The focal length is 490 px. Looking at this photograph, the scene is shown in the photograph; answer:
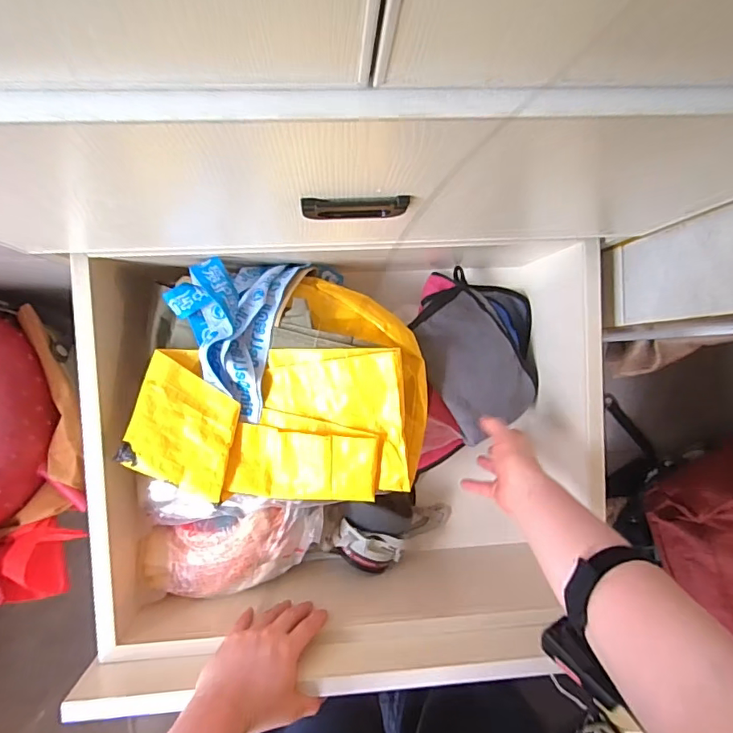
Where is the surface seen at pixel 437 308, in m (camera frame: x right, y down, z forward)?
(0.090, -0.074, 0.628)

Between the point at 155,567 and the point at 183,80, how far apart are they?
0.555 m

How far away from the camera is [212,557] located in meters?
0.566

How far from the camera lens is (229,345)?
54.1cm

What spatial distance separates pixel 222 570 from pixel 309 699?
0.169m

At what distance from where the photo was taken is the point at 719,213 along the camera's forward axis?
16.89 inches

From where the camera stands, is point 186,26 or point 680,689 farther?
point 186,26

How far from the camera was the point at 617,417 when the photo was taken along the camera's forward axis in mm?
1193

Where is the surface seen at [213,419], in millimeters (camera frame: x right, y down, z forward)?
(-169, 59, 546)

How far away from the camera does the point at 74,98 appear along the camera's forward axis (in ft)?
1.471

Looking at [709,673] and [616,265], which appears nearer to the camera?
[709,673]

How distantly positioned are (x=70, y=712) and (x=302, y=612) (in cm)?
23.8

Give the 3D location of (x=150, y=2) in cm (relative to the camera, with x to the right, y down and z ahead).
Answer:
(-21.0, -35.2, 47.9)

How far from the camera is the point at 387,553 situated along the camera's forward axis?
2.195 feet

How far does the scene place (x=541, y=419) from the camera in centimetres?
69.6

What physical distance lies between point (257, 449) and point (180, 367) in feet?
0.412

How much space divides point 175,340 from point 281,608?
0.332 metres

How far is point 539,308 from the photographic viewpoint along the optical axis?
2.265ft

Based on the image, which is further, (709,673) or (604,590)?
(604,590)

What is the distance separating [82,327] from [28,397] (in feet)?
0.758

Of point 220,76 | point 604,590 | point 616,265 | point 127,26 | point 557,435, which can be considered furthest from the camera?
point 557,435

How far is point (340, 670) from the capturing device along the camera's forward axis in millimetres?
522

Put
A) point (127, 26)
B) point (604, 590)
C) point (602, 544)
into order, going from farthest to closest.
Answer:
point (127, 26) → point (602, 544) → point (604, 590)
